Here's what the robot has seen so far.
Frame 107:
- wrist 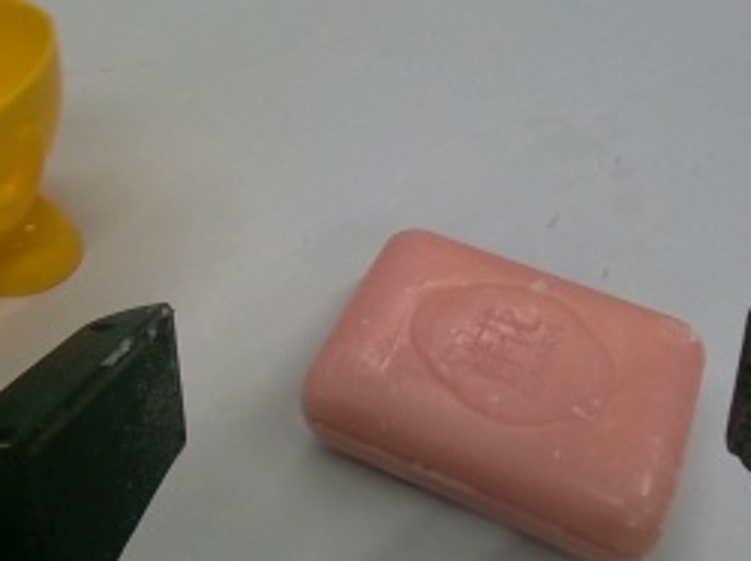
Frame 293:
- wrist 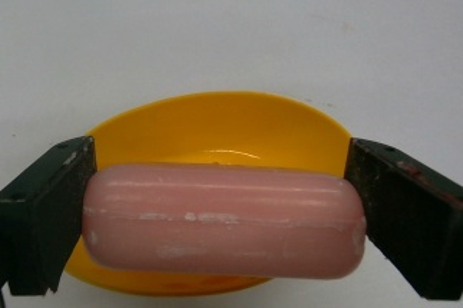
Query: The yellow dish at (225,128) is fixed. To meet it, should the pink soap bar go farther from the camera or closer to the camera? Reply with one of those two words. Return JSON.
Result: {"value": "farther"}
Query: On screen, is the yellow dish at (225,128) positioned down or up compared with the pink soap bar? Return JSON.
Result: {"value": "up"}
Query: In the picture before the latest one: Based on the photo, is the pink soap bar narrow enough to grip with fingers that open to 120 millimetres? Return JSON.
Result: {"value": true}
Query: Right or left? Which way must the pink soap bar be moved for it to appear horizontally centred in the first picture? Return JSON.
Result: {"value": "left"}
